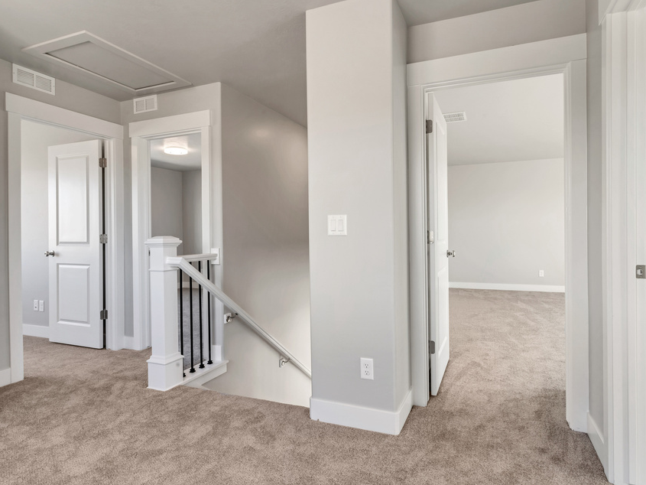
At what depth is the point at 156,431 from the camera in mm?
2161

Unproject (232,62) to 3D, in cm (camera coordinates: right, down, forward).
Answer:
(-68, -138, 302)

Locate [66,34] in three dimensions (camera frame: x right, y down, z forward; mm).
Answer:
(-1644, -1348, 2622)

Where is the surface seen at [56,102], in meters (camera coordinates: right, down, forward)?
(-2.18, -1.16, 3.35)

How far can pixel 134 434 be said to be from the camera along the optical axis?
214 centimetres

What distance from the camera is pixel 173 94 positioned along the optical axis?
3635 mm

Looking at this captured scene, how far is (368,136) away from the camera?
6.86ft

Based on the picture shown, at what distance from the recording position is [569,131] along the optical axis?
203cm

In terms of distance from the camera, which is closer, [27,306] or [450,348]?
[450,348]

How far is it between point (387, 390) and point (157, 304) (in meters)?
1.67

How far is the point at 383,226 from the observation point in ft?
6.79

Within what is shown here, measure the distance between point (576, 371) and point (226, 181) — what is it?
2956 millimetres

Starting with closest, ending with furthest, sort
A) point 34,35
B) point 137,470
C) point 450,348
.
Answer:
point 137,470 < point 34,35 < point 450,348

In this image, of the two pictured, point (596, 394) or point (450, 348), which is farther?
point (450, 348)

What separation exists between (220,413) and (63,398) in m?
1.13

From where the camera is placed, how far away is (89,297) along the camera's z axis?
12.7 ft

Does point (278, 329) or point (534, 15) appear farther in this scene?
point (278, 329)

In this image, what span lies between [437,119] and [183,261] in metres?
2.00

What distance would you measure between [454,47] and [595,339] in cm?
181

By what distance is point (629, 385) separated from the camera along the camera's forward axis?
5.04 ft

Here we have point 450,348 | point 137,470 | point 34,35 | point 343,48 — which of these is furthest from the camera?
point 450,348

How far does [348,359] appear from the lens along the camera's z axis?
2186mm

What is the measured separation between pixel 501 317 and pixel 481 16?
3.74 metres
